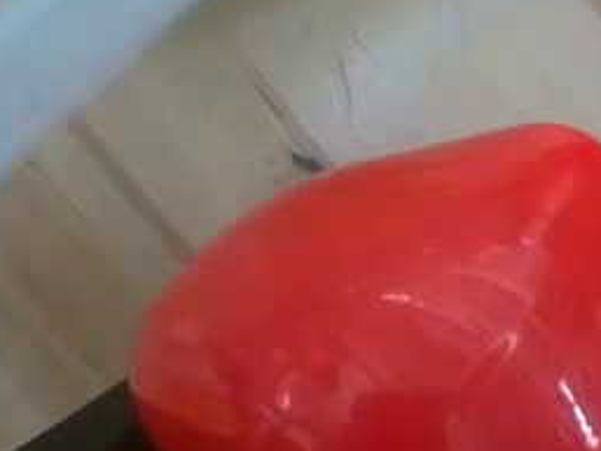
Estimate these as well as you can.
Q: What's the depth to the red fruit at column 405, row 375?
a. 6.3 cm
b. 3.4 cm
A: a. 6.3 cm
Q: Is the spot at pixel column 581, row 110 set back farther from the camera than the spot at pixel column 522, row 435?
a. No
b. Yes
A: b. Yes
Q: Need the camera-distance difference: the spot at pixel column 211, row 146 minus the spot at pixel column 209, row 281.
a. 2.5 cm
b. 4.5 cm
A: b. 4.5 cm
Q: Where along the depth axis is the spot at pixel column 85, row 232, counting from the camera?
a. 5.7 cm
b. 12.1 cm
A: b. 12.1 cm
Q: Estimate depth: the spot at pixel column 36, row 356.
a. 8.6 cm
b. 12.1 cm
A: b. 12.1 cm
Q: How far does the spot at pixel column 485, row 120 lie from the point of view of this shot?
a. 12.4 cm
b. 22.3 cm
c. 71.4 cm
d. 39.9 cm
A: a. 12.4 cm
